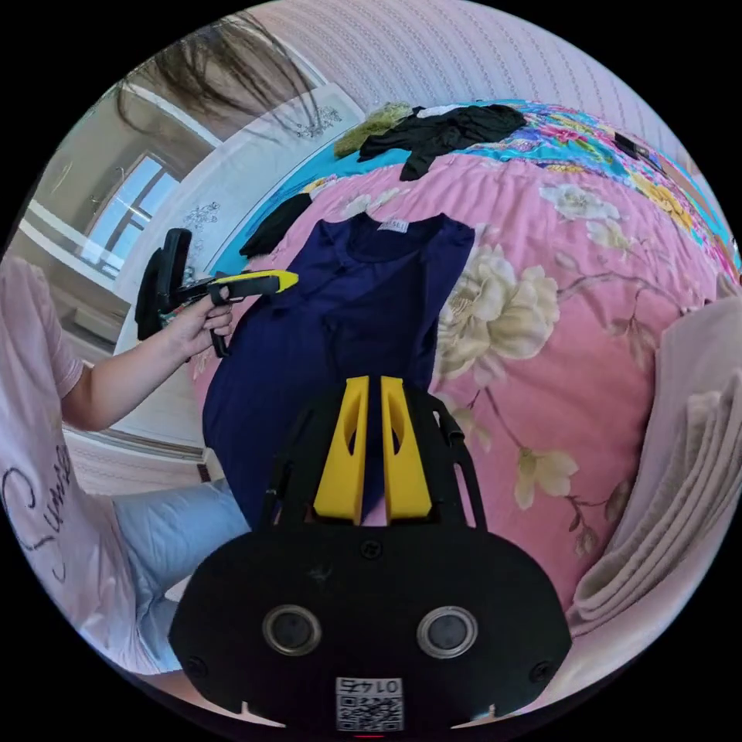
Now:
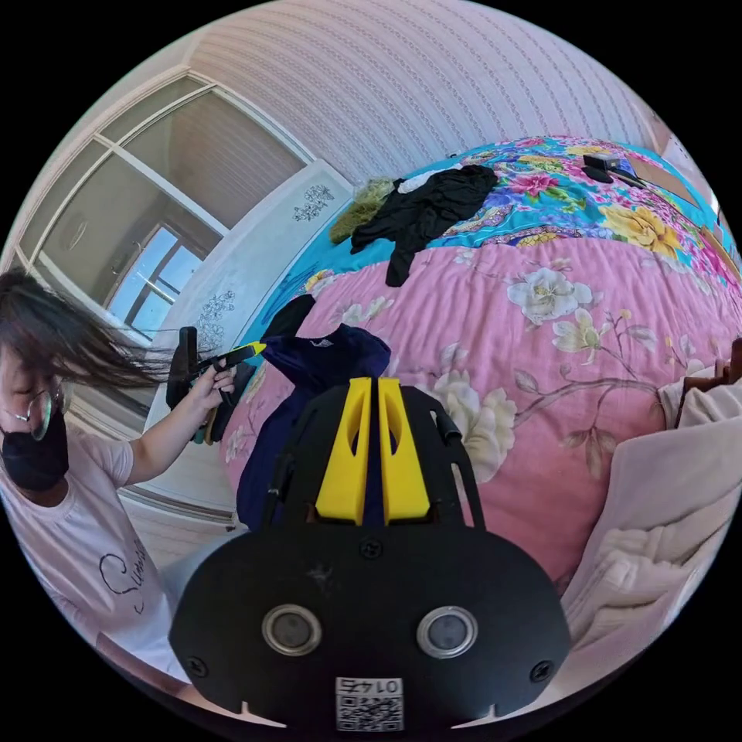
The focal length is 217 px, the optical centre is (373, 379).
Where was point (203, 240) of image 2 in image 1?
[193, 153]
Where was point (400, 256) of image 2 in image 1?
[419, 158]
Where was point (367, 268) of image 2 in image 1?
[378, 170]
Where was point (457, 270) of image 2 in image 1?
[484, 170]
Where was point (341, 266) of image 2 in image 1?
[346, 171]
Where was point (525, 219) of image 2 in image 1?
[553, 153]
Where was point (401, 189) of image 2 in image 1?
[420, 115]
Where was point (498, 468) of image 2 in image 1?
[545, 341]
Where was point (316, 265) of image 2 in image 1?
[315, 176]
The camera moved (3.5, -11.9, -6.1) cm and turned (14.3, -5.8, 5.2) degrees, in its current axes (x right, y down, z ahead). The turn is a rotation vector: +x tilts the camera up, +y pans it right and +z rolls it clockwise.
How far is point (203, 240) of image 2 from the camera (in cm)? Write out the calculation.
In image 1: (193, 153)
Lens distortion: too large to triangulate
Estimated depth ≈ 100.3 cm
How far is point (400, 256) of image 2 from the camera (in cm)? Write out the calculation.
In image 1: (419, 158)
Lens distortion: too large to triangulate
Estimated depth ≈ 54.6 cm
